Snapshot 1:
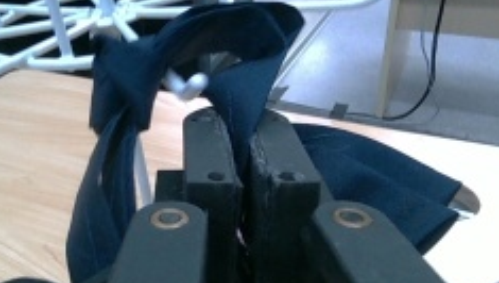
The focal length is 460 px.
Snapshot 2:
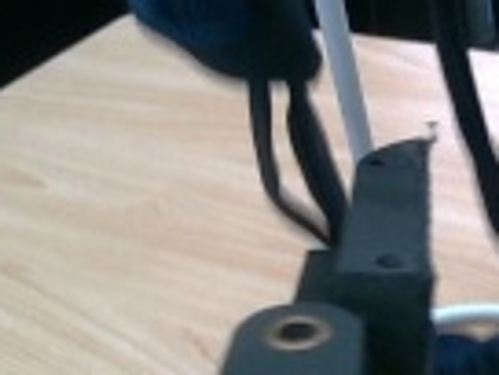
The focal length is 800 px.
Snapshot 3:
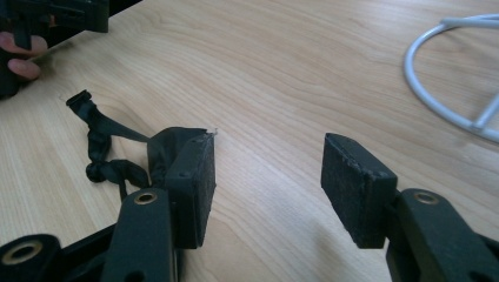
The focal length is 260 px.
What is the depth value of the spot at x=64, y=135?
approximately 0.21 m
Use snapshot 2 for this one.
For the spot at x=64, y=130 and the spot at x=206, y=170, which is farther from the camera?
the spot at x=64, y=130
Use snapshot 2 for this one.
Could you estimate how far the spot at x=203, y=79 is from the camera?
approximately 0.51 m
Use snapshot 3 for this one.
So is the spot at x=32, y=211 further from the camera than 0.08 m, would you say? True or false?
true
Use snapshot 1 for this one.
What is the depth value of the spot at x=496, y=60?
approximately 1.93 m
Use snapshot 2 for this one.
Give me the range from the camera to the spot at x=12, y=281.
approximately 0.40 m
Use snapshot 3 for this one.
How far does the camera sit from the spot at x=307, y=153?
approximately 0.16 m
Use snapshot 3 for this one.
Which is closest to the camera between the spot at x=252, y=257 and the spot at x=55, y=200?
the spot at x=252, y=257
